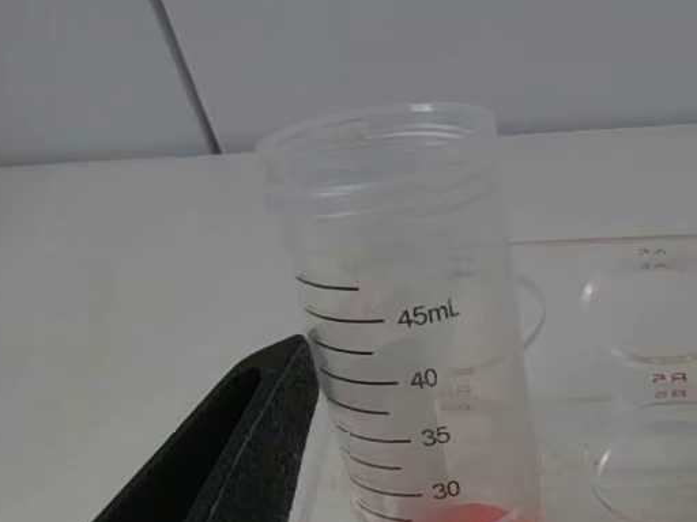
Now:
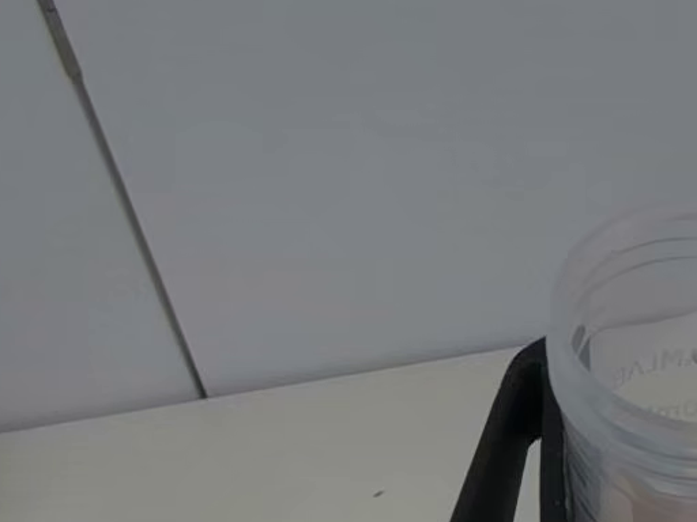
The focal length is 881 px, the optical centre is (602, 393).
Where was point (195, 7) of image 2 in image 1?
out of view
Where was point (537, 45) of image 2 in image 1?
out of view
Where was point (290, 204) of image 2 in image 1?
out of view
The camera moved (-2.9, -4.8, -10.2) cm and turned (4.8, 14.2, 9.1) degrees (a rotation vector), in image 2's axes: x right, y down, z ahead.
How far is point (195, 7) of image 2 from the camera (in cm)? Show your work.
Match in image 1: out of view, so can't triangulate
Depth ≈ 30.4 cm
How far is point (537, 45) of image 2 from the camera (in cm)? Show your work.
Match in image 1: out of view, so can't triangulate
Depth ≈ 34.4 cm
